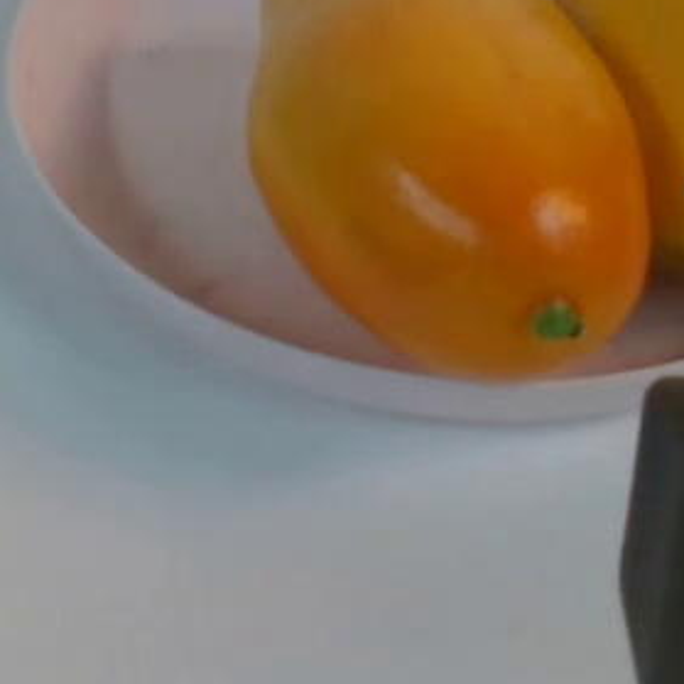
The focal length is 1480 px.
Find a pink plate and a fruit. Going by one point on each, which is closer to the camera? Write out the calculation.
Pink plate: at (136, 33), depth ≈ 34.5 cm
Fruit: at (447, 155), depth ≈ 23.1 cm
Compare the depths: 23.1 < 34.5
Closer: fruit
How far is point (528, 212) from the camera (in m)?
0.23
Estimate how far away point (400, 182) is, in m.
0.23
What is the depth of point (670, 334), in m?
0.28
